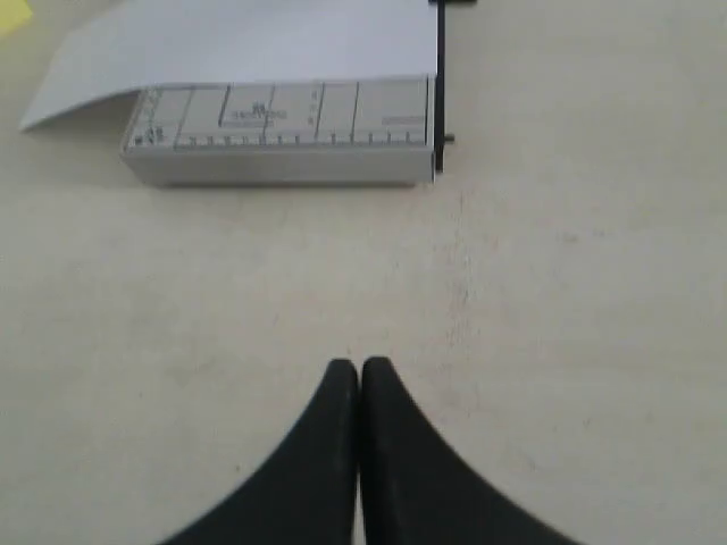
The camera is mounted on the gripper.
Guess how far the point at (163, 429) is from the lens. 10.2 inches
At what distance from the camera does the point at (532, 86) appear? 13.3 inches
Which is the closer of the two, the point at (28, 446) or the point at (531, 167)? the point at (28, 446)
Farther one, the point at (343, 309) or the point at (587, 416)? the point at (343, 309)
